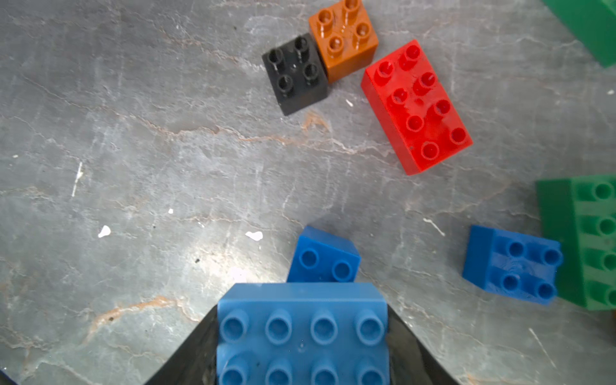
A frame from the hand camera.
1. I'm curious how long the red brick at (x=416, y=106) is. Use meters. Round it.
Estimated 0.06 m.
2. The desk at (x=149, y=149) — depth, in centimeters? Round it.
It's 16 cm away.
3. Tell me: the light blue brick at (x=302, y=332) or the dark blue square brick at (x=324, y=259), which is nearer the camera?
I'd say the light blue brick.
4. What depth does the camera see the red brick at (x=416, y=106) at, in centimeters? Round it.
Close to 12 cm.
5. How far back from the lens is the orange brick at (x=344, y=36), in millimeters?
Approximately 125 mm.
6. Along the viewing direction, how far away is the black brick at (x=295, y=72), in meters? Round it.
Roughly 0.13 m.
